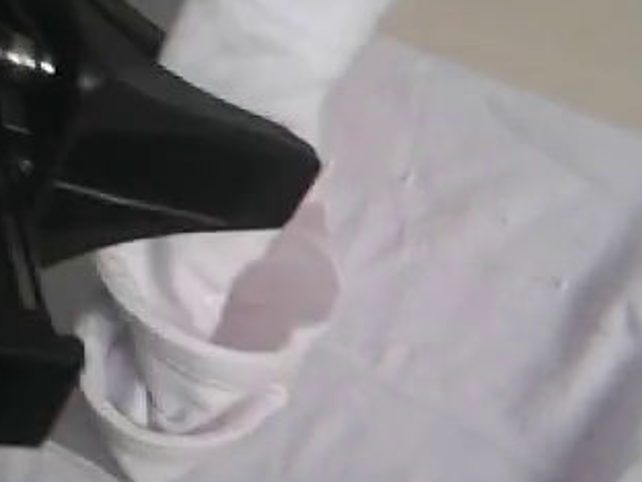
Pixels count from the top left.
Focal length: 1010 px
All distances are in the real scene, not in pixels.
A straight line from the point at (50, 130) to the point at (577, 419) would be 24.2 centimeters long.
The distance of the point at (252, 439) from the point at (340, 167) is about 11.7 centimeters.
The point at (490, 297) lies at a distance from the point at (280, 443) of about 10.0 centimeters.
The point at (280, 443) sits 39.7 centimeters from the camera.
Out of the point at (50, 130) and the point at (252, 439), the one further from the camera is the point at (252, 439).
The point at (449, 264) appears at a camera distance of 38.9 centimeters.
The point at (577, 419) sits 37.1 centimeters from the camera.
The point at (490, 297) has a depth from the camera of 38.5 centimeters.
